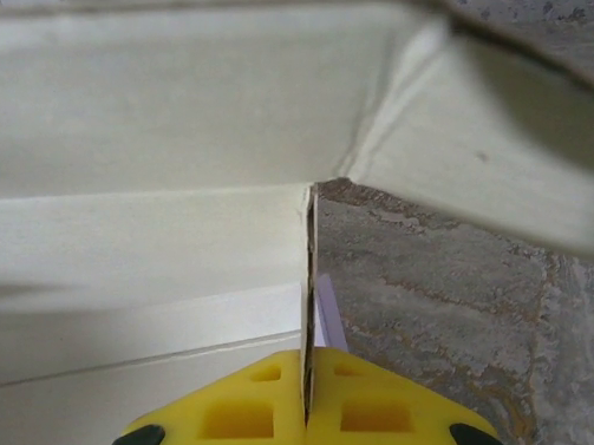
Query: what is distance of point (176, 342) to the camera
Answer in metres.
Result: roughly 0.185 metres
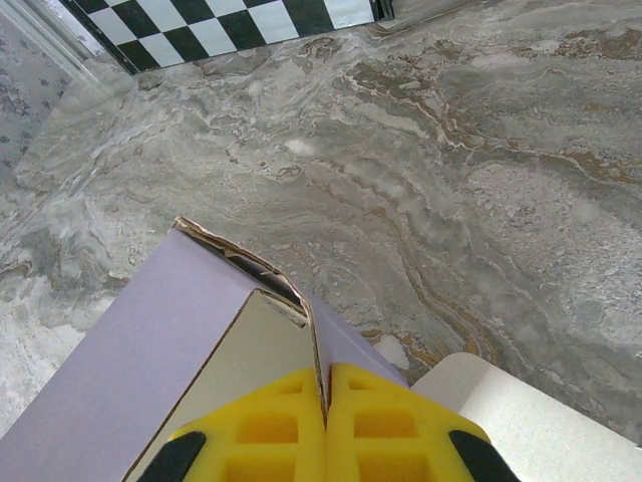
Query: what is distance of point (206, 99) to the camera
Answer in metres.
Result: roughly 0.408 metres
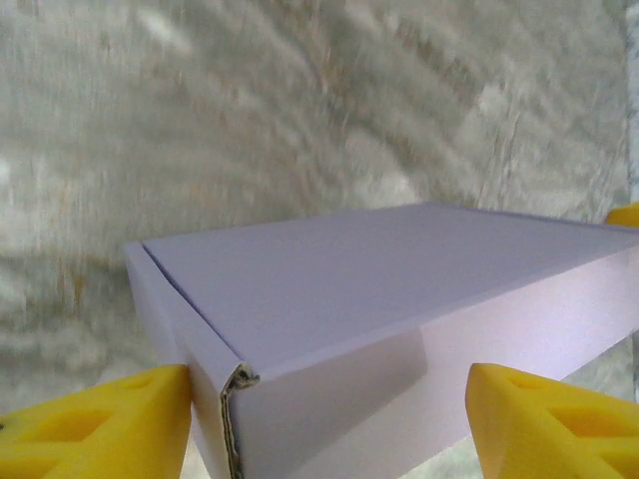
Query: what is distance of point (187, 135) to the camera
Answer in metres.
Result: roughly 0.230 metres
